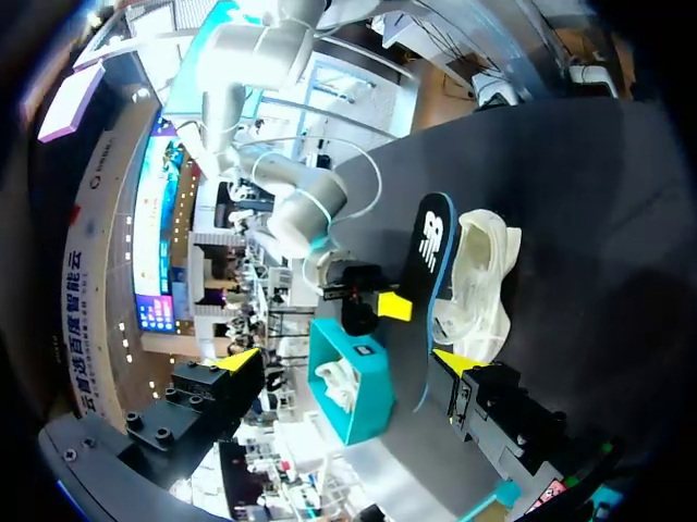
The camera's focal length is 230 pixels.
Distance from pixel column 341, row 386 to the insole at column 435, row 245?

64 centimeters

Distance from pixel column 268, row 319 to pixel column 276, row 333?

34 centimeters

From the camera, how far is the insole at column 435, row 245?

22 centimeters

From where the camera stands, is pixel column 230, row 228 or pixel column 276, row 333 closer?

pixel column 276, row 333

